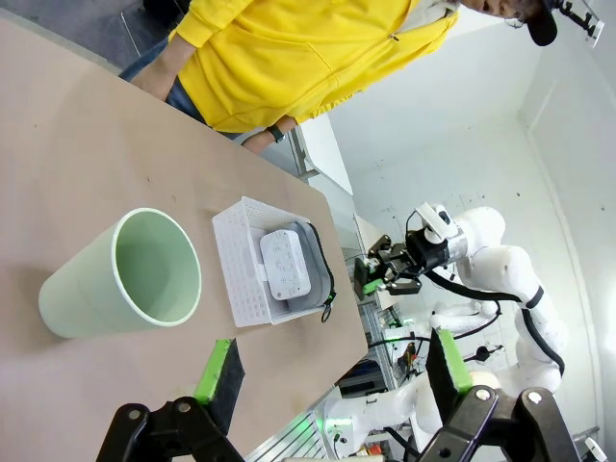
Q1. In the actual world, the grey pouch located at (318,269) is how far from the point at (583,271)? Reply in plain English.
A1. Around 343.8 centimeters, point to point.

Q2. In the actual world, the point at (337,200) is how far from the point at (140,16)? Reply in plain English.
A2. Around 181.8 centimeters, point to point.

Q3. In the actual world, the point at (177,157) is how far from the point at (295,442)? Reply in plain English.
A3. Around 75.4 centimeters, point to point.

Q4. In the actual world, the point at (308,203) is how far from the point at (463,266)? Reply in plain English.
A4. Around 52.4 centimeters, point to point.

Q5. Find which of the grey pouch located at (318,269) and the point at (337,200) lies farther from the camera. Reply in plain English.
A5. The point at (337,200) is the farther one.

